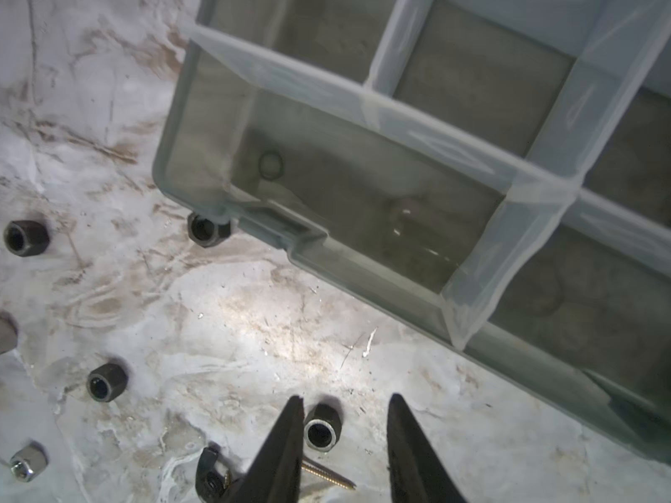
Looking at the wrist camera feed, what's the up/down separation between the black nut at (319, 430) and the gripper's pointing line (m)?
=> down by 0.083
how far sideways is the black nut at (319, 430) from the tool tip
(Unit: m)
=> left by 0.015
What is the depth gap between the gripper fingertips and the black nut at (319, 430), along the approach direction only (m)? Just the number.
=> 0.046
